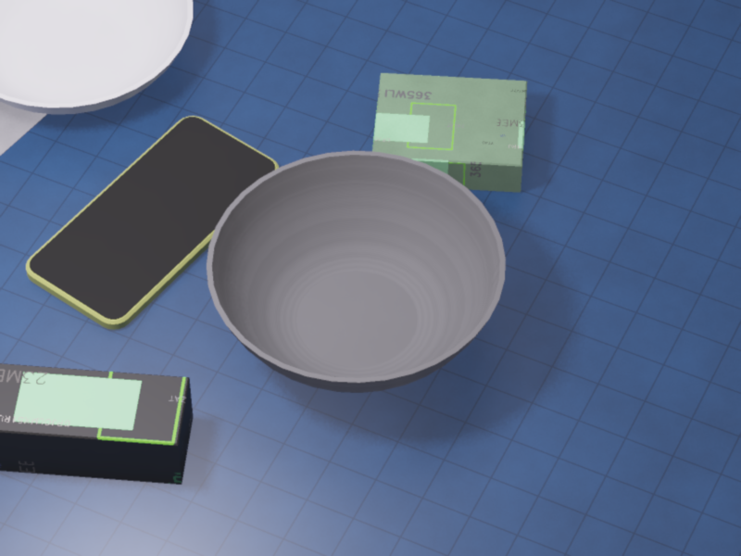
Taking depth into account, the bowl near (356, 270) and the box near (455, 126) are 0.11 m apart.
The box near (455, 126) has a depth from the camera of 1.65 m.
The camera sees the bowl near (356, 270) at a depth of 1.61 m.
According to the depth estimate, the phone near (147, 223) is 1.62 m from the camera.
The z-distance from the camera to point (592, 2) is 1.75 m.
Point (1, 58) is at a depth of 1.71 m.
